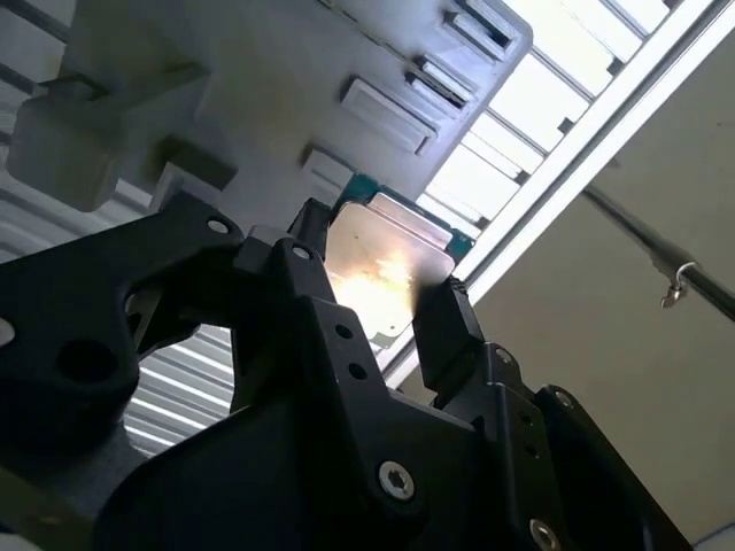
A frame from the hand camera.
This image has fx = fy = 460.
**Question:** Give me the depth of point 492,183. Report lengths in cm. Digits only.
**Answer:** 30.1

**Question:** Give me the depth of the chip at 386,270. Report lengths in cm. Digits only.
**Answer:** 14.4

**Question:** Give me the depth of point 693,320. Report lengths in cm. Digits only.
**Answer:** 137.6

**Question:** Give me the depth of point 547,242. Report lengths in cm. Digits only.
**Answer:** 123.6

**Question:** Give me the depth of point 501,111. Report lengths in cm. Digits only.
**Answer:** 27.7

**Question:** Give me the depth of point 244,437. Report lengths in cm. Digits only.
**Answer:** 6.7

